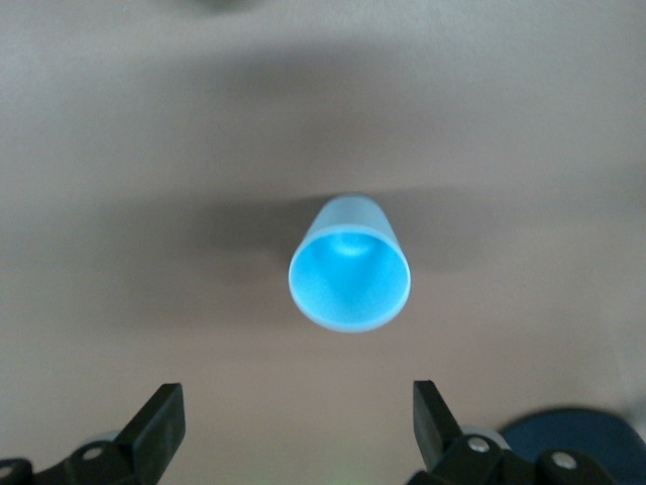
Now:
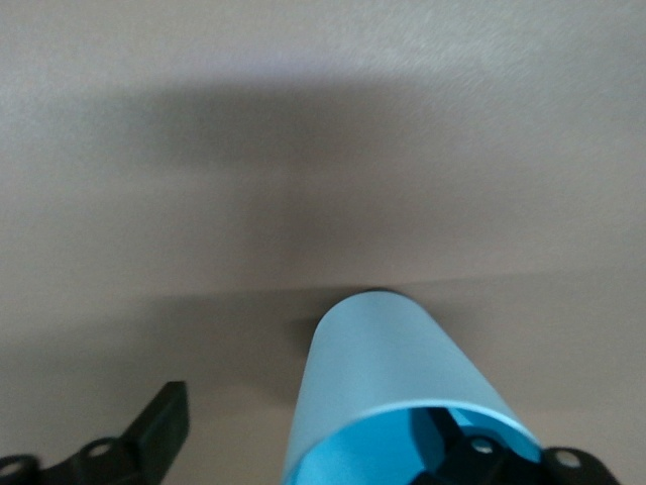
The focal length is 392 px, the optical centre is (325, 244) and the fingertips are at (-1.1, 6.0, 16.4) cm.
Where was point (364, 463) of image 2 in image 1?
[336, 292]
